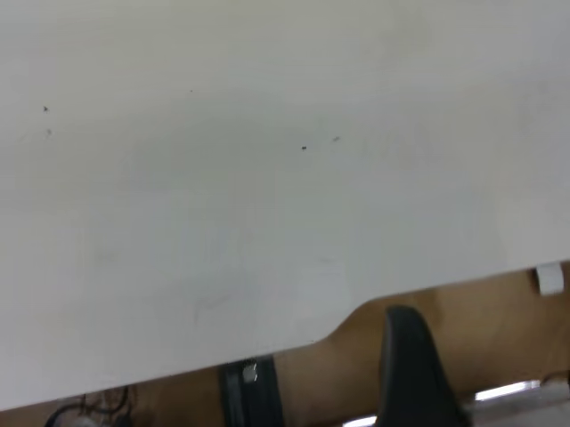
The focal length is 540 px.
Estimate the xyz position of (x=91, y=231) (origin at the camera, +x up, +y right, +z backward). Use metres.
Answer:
(-0.009, -0.156, -0.428)

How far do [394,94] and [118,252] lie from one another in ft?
0.873

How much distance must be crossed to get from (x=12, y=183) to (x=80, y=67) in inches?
4.36

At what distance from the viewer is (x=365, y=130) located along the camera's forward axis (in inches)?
18.34

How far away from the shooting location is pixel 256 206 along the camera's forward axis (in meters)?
0.443

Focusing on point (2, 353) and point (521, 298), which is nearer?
point (2, 353)

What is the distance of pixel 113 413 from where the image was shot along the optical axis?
0.410 metres

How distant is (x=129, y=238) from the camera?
1.409 feet

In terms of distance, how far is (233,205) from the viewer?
0.442m

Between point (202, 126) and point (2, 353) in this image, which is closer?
point (2, 353)

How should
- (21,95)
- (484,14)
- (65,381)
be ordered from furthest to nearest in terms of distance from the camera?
(484,14) > (21,95) > (65,381)

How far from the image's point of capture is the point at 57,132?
44.4 centimetres

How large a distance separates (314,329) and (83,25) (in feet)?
1.048

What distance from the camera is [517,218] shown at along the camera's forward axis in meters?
0.460

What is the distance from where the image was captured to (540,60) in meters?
0.493

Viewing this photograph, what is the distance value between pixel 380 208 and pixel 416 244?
41 mm

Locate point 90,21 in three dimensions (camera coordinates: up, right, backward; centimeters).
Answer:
(16.8, -17.0, -46.6)

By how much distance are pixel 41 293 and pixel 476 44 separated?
1.374ft

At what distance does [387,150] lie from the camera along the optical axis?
0.463 metres

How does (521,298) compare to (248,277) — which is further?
(521,298)

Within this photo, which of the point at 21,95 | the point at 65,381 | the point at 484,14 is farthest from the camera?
the point at 484,14

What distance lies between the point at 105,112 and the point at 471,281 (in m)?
0.331

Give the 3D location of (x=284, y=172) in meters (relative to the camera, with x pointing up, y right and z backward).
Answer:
(0.040, -0.005, -0.452)
